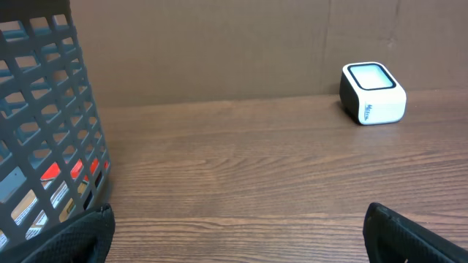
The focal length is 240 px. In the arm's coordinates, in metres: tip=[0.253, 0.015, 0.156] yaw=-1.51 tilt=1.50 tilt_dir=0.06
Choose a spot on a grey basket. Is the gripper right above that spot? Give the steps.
Grey basket: at (54, 153)
Where the gripper would land: below the picture
Gap right in the picture ≈ -0.163 m
Gap up in the picture ≈ 0.106 m
Picture right, in the arm's axes = (cos(yaw), sin(yaw)) = (cos(-1.51), sin(-1.51)) = (0.061, -0.998)
Picture up, in the arm's axes = (-sin(yaw), cos(yaw)) = (0.998, 0.061)
Move = gap right × picture right + gap up × picture up = -0.163 × (0.061, -0.998) + 0.106 × (0.998, 0.061) = (0.096, 0.169) m
Goal = tip + move = (0.253, 0.015) + (0.096, 0.169) = (0.349, 0.184) m
Length of the move = √(0.096² + 0.169²) = 0.194 m
Lined up (within 0.02 m)? 0.194 ≥ 0.02, so no
